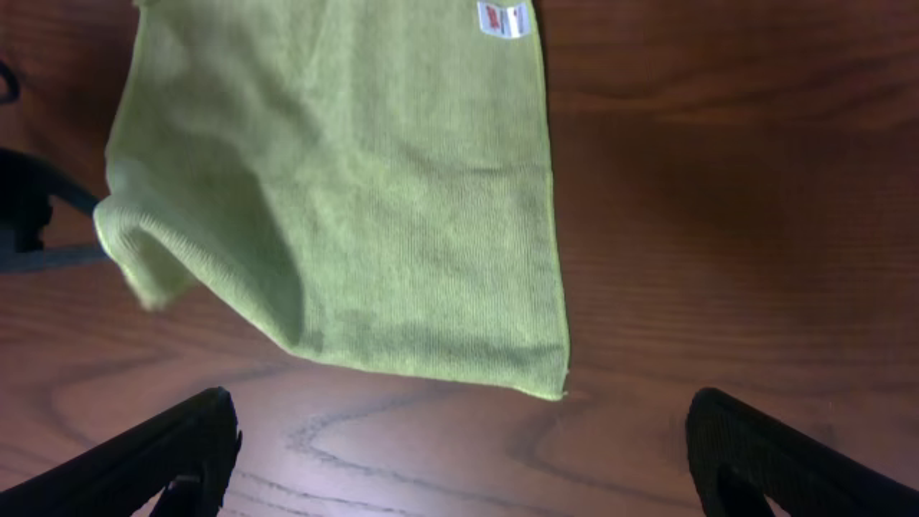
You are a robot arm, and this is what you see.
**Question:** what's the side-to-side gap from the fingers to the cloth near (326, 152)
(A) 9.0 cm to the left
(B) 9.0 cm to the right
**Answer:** (A) 9.0 cm to the left

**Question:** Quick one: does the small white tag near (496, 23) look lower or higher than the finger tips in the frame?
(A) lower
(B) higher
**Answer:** (B) higher

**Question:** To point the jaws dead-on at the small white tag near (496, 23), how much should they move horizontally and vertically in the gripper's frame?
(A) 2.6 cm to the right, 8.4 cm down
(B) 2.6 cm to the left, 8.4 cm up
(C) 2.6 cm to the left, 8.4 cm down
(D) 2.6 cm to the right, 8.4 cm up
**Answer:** (D) 2.6 cm to the right, 8.4 cm up

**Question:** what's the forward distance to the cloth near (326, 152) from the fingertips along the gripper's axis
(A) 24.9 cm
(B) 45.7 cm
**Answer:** (A) 24.9 cm

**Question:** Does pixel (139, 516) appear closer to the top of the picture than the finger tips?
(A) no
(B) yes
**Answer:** (A) no

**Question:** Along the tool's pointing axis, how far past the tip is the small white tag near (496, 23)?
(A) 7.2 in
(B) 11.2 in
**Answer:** (B) 11.2 in

